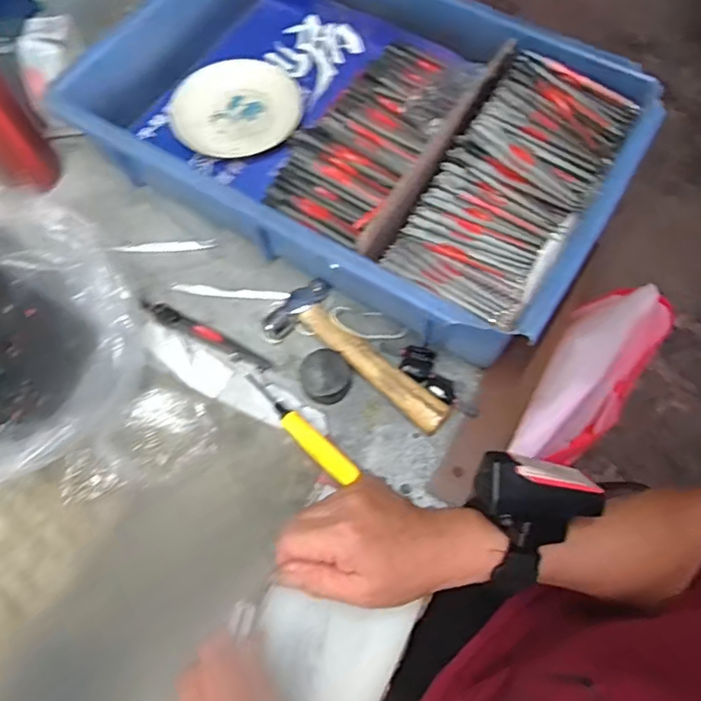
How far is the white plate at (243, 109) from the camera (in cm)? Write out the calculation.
Edge pixels: (167, 108), (303, 108)
Real size across the line of sight ~ 12.9 cm
Size in the image = 303 - 167 = 136 px
Focal length ~ 580 px
Depth = focal length * real size / size in the image = 580 * 12.9 / 136 = 55.0 cm
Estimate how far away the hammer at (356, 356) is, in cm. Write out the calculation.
Edge pixels: (290, 294), (431, 435)
Real size across the line of sight ~ 15.2 cm
Size in the image = sqrt((431 - 290)**2 + (435 - 294)**2) = 199 px
Depth = focal length * real size / size in the image = 580 * 15.2 / 199 = 44.3 cm
